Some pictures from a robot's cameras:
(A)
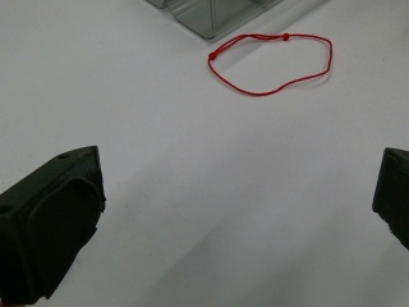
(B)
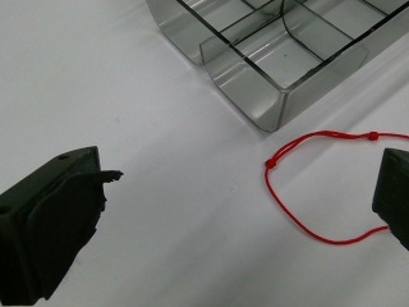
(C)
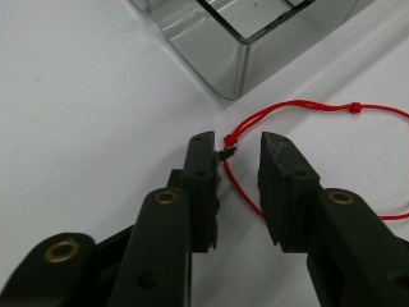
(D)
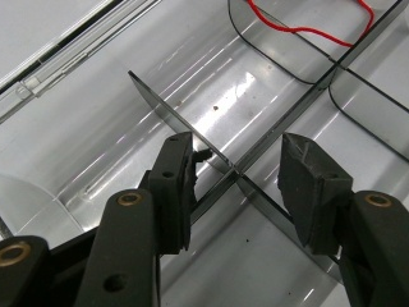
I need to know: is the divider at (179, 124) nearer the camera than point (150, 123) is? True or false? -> true
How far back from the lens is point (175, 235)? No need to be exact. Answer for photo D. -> 7 centimetres
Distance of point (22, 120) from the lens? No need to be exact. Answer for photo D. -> 14 centimetres
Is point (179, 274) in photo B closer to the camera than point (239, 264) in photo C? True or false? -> false
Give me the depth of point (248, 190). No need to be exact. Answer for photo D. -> 10 centimetres
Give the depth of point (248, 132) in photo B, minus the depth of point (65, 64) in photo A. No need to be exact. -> -6 centimetres
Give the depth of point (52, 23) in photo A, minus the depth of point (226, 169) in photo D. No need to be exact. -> 13 centimetres
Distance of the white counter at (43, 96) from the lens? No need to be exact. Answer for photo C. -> 13 centimetres
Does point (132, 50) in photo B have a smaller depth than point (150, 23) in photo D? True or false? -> false
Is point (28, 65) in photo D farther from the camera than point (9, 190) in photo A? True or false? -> true
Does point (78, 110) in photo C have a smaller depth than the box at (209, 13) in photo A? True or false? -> true
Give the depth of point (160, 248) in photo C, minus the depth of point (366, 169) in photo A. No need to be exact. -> -9 centimetres
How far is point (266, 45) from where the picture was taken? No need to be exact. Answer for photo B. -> 17 centimetres
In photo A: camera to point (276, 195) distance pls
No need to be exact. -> 14 centimetres
